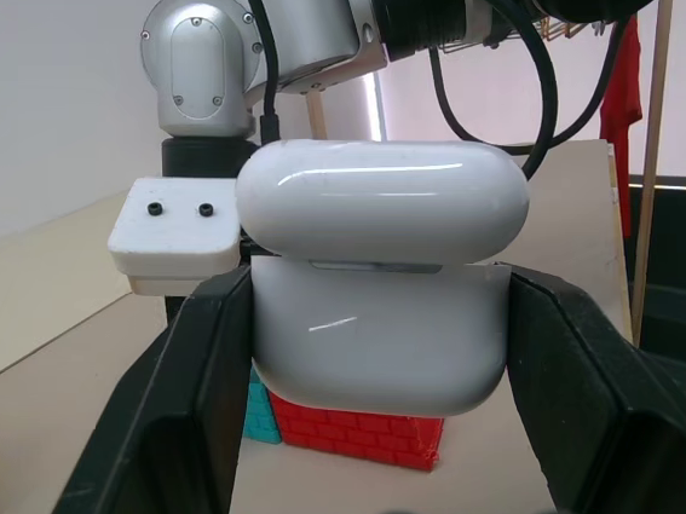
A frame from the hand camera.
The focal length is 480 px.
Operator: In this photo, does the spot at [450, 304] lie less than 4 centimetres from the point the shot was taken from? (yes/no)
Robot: No.
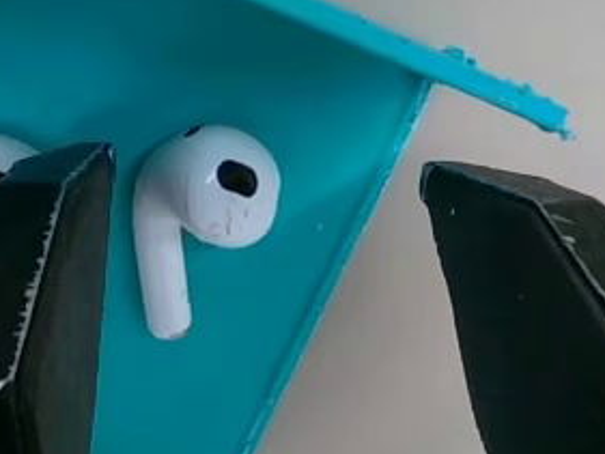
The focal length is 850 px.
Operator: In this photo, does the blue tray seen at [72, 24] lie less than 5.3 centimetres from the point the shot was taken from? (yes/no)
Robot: No.
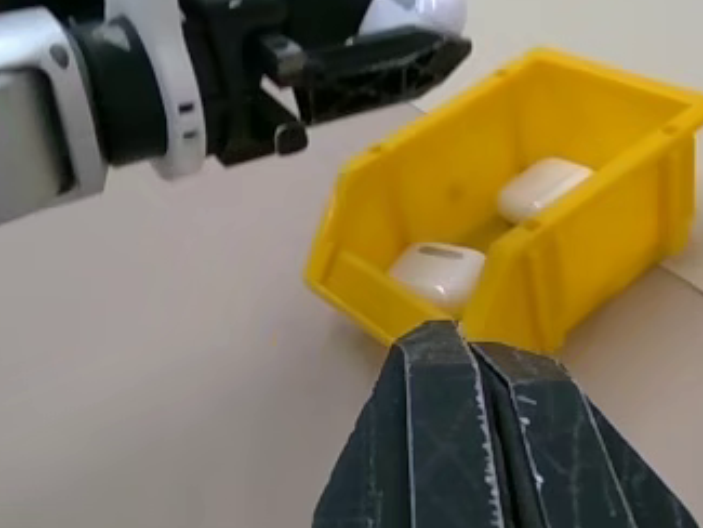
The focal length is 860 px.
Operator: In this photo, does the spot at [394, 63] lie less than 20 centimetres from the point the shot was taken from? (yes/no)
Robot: No.
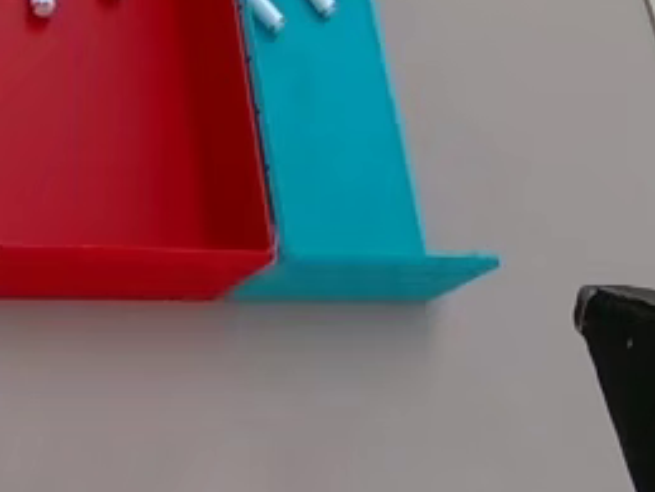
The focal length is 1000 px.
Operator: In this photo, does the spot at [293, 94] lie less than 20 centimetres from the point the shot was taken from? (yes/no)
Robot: No.
